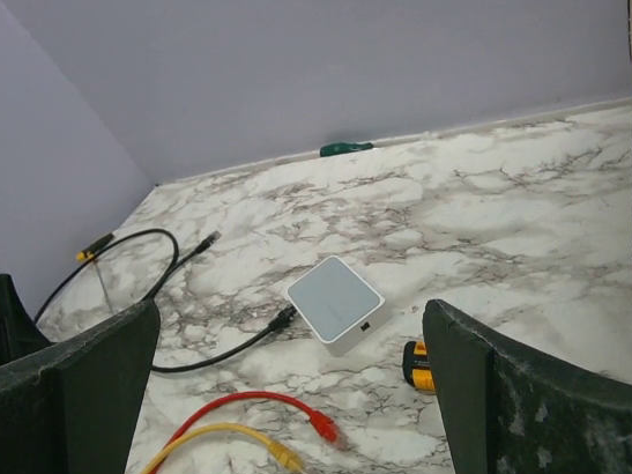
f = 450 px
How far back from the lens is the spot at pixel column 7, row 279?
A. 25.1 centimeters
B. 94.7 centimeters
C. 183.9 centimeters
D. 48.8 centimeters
D
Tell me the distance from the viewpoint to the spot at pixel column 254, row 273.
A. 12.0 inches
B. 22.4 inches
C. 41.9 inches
B
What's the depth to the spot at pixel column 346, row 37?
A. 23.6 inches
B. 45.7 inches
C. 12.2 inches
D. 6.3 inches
A
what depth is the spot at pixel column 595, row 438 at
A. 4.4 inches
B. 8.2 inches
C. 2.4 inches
C
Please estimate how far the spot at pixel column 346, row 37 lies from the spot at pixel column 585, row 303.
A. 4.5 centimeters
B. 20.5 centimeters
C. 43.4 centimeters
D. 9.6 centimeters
C
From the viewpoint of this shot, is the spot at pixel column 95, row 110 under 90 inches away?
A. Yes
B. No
A
